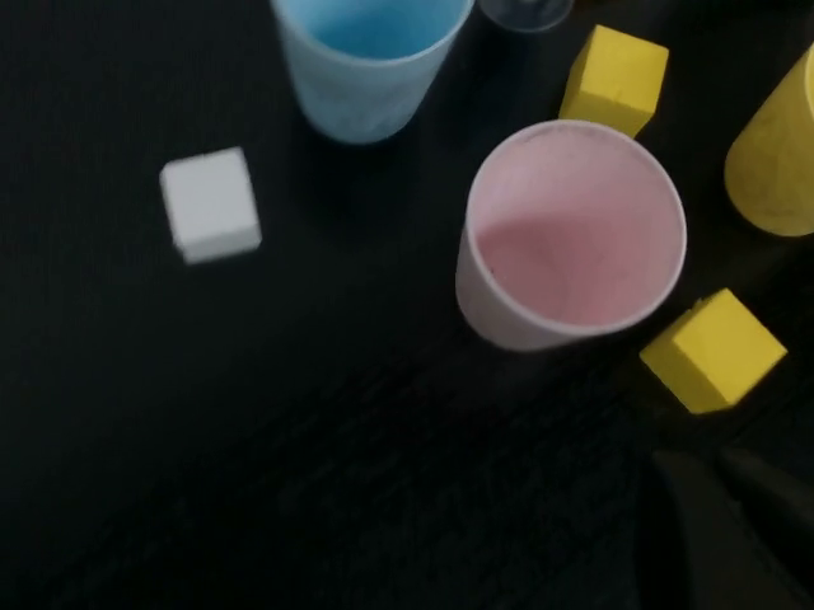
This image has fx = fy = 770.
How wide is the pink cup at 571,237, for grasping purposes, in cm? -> 8.4cm
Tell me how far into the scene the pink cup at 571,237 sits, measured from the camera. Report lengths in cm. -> 36.8cm
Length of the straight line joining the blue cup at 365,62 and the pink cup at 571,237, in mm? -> 133mm
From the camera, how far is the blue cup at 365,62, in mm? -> 293mm
